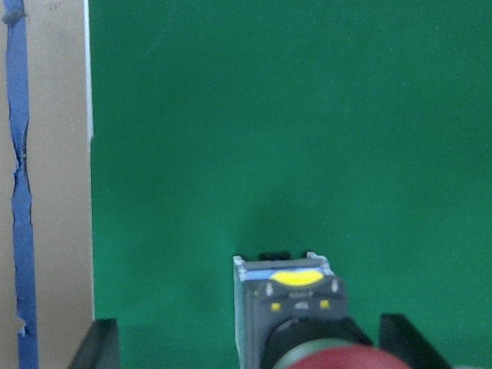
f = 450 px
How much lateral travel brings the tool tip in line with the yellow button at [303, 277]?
0.016 meters right.
